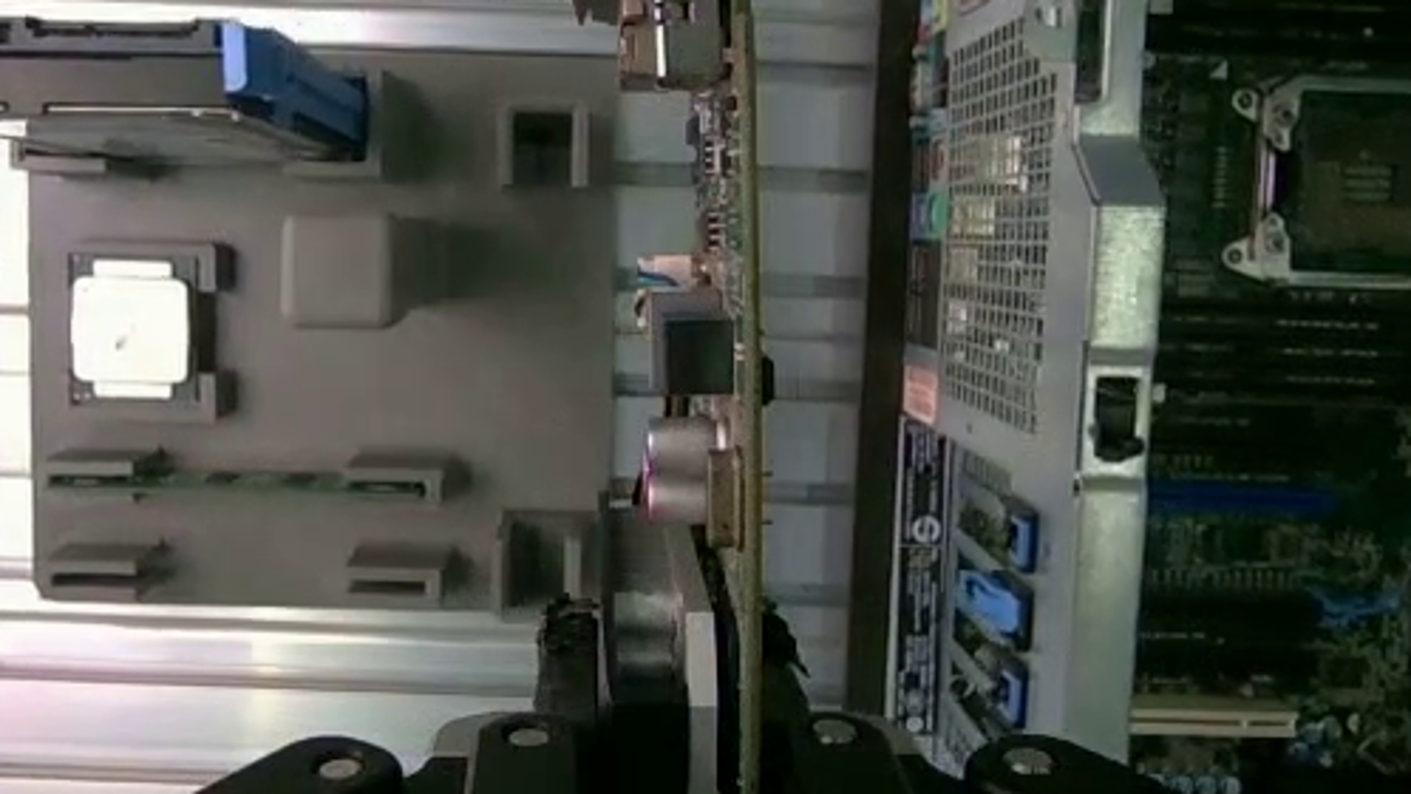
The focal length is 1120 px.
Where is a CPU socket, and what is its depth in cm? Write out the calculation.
Pixel: (1372, 168)
Edges: (1358, 289), (1369, 79)
Size in the image = √((1369 − 1358)² + (289 − 79)²) = 210 px
True size ≈ 7.5 cm
Distance from the camera = focal length × true size ÷ size in the image = 1120 × 7.5 ÷ 210 = 40.0 cm
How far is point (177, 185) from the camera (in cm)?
41.3
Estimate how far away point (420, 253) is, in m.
0.345
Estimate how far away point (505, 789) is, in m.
0.095
